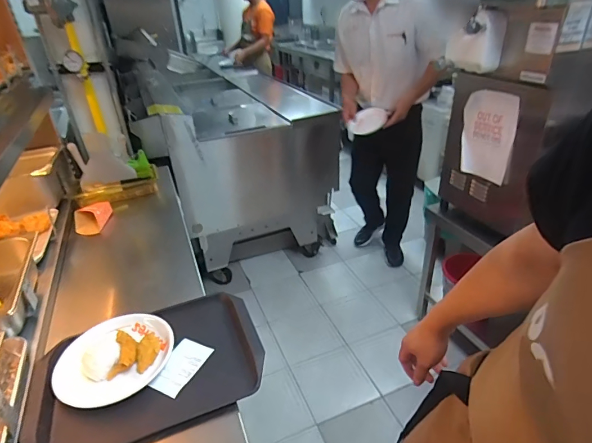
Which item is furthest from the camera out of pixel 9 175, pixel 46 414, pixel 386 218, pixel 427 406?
pixel 386 218

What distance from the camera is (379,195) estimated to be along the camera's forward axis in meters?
2.527

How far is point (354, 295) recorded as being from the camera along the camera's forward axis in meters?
2.162

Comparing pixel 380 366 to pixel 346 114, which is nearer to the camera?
pixel 380 366

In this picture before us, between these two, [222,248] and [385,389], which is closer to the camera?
[385,389]

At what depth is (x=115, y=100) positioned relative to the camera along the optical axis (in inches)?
60.95

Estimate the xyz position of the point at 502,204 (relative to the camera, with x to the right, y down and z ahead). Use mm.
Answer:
(820, -68, 1527)

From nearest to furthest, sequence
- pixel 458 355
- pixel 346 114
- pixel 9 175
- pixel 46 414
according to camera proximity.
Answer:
pixel 46 414
pixel 9 175
pixel 458 355
pixel 346 114

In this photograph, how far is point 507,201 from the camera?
1.462m

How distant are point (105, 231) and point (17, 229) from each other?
0.253 meters

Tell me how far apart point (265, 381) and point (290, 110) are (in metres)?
1.803

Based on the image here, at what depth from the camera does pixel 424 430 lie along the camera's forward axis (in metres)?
0.584

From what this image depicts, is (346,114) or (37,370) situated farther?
(346,114)

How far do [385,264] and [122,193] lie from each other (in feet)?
5.076

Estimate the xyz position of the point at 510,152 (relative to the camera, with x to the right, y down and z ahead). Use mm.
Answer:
(728, -234, 1306)

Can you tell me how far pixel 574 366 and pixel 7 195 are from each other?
1461mm

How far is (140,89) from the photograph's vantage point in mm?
2550

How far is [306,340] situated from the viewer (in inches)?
72.57

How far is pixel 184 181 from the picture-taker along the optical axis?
1894 millimetres

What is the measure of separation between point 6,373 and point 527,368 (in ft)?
2.825

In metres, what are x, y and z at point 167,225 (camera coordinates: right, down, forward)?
(-0.523, 0.017, 1.574)

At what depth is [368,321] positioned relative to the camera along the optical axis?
6.549 ft

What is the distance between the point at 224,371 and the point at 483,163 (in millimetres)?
1180
